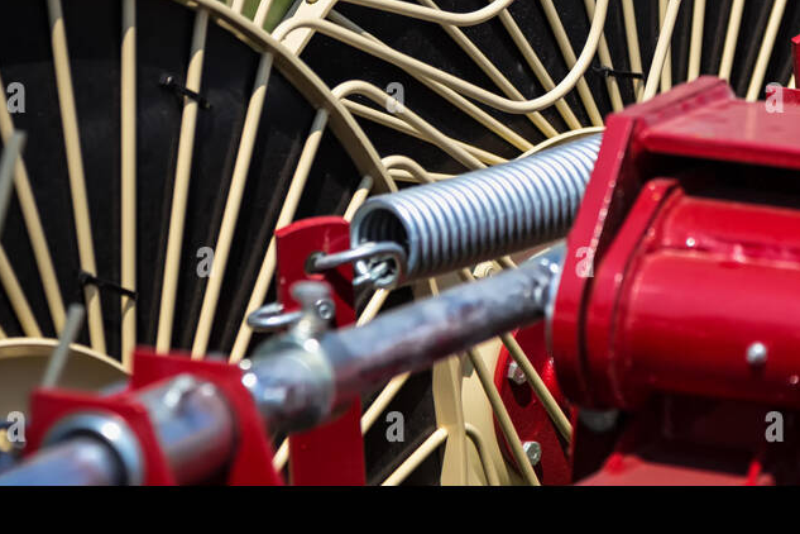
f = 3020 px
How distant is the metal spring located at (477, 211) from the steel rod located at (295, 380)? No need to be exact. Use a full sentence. The vector from the steel rod located at (295, 380) to the metal spring located at (477, 211) has a length of 1 ft.
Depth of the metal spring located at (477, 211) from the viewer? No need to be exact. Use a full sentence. From the lens, the metal spring located at (477, 211) is about 7 ft away.
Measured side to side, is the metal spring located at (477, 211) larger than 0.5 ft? no
